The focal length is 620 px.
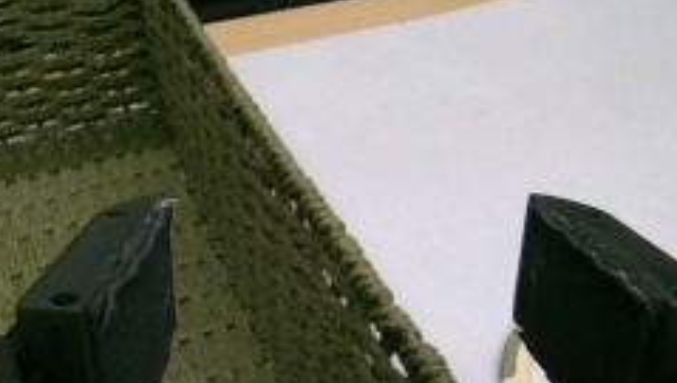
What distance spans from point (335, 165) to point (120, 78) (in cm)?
14.6

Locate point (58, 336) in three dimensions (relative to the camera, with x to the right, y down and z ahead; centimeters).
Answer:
(-3.3, 1.7, 7.0)

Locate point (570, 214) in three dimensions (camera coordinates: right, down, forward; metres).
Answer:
(0.037, 0.004, 0.100)

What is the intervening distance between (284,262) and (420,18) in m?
0.390

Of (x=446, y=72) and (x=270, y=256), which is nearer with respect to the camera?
(x=270, y=256)

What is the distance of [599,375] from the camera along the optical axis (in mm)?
85

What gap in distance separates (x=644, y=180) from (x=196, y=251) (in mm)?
274

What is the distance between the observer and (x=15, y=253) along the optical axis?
1.014 feet

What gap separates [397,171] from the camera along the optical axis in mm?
384

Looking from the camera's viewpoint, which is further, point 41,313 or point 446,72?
point 446,72

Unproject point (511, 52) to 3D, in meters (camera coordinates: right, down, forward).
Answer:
(0.137, -0.109, 0.506)

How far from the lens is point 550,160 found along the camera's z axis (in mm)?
399

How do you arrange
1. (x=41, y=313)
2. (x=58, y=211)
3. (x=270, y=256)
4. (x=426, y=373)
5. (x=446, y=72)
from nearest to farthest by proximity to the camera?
(x=41, y=313)
(x=426, y=373)
(x=270, y=256)
(x=58, y=211)
(x=446, y=72)

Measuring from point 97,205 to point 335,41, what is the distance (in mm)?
253

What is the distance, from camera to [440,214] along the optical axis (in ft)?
1.165

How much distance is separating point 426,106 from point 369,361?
0.996 ft

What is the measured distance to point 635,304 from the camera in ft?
0.254

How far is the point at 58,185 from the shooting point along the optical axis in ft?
1.152

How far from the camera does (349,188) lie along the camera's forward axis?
14.56 inches

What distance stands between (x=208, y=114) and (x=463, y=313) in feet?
0.502

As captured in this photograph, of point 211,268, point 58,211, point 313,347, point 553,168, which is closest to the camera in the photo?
point 313,347

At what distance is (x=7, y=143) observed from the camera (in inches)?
14.85

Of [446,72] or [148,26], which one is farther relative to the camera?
[446,72]
